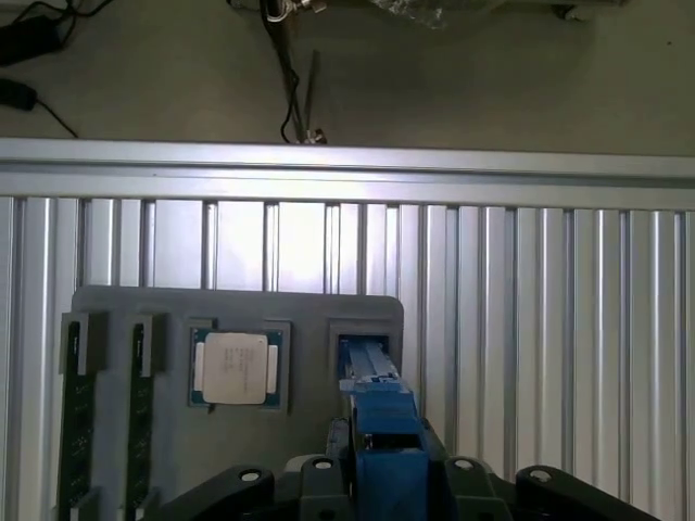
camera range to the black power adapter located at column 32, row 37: 1063mm.
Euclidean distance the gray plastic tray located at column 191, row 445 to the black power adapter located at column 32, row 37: 1263mm.
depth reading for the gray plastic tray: 261mm.
